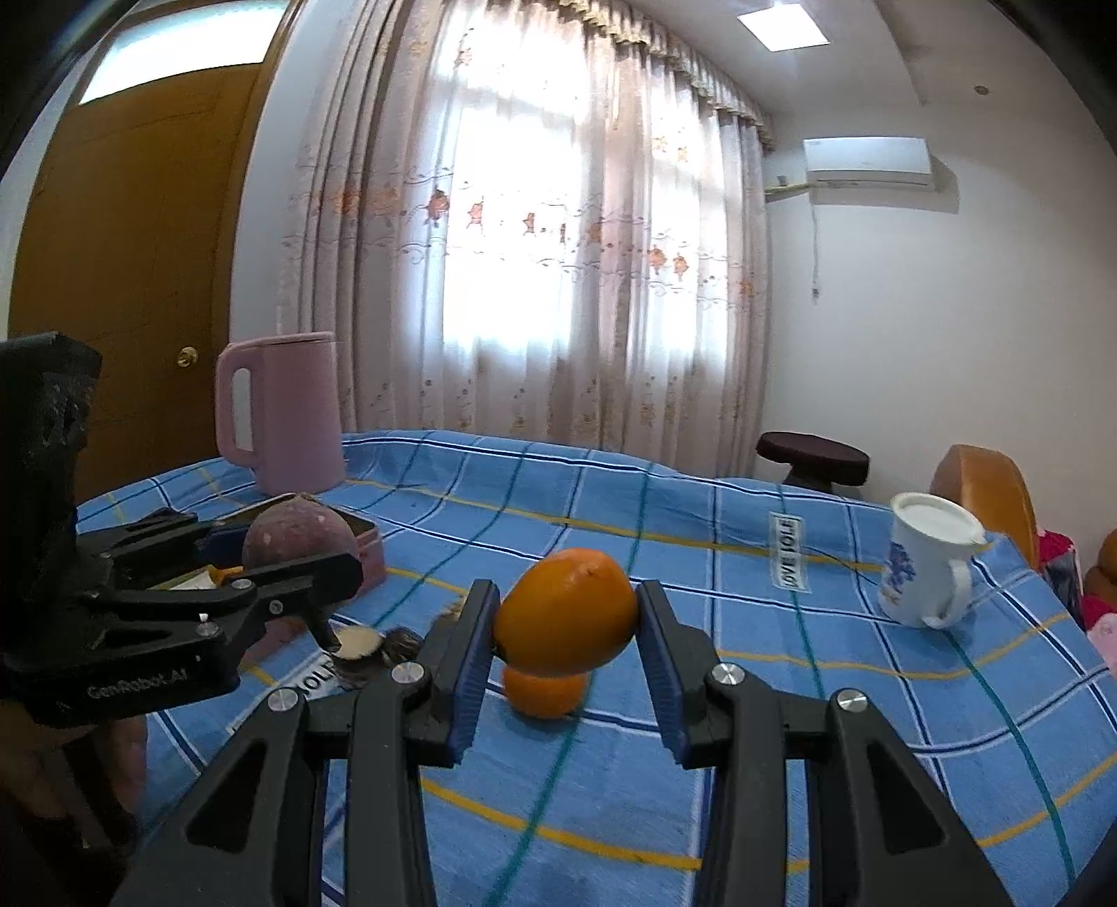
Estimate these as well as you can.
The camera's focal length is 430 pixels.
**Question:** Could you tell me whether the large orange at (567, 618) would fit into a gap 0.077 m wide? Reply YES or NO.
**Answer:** YES

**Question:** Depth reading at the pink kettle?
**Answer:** ~0.454 m

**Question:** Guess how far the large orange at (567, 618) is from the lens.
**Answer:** ~0.100 m

